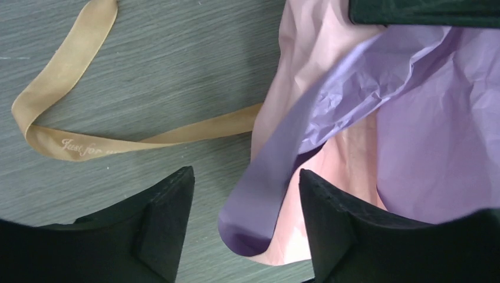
How far forward, along the gripper's axis, is the tan ribbon at (65, 145) from the tips of the jaws? Report lengths in cm. A rough figure will do. Spell it out.

six centimetres

Which way is the tan ribbon at (65, 145), left or right of the gripper jaws?

left

